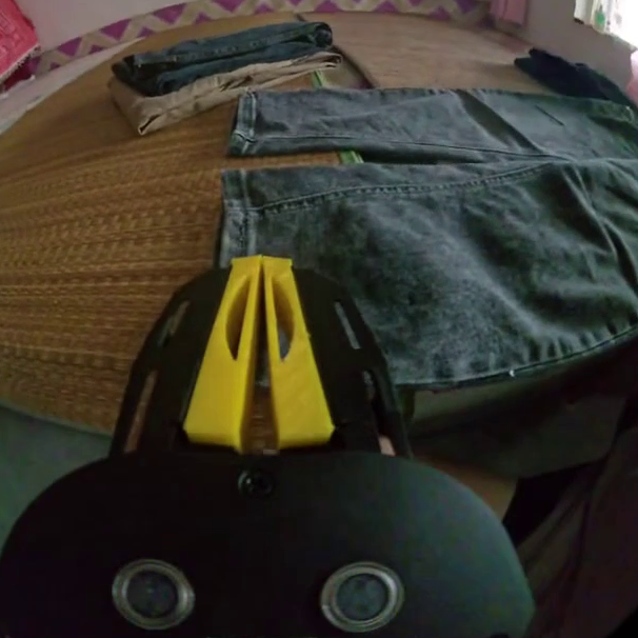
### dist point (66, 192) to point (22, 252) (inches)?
4.5 in or so.

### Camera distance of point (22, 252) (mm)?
Point (22, 252) sits about 234 mm away.

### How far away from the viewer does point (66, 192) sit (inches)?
Somewhere near 11.3 in.

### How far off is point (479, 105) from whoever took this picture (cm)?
Depth: 43.1 cm.

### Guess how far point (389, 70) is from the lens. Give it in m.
Around 0.523 m.

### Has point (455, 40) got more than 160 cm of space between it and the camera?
no

